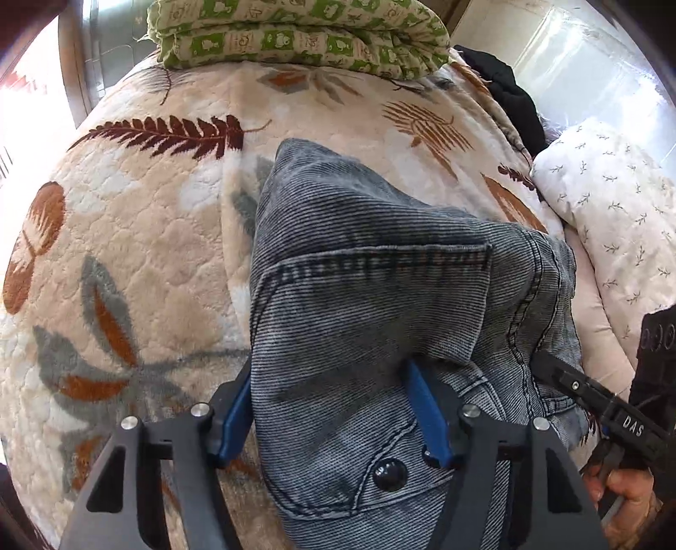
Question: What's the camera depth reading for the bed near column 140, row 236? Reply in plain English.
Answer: The bed near column 140, row 236 is at a depth of 12.1 centimeters.

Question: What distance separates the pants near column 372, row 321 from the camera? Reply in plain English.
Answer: The pants near column 372, row 321 sits 8.7 centimeters from the camera.

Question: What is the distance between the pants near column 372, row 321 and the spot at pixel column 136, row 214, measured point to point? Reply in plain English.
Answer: A string stretched from the pants near column 372, row 321 to the spot at pixel column 136, row 214 would measure 15.6 centimeters.

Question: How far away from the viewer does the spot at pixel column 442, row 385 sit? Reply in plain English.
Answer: Looking through the camera, the spot at pixel column 442, row 385 is about 8.3 centimeters away.

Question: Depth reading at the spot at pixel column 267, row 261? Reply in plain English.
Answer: The camera is separated from the spot at pixel column 267, row 261 by 8.6 centimeters.

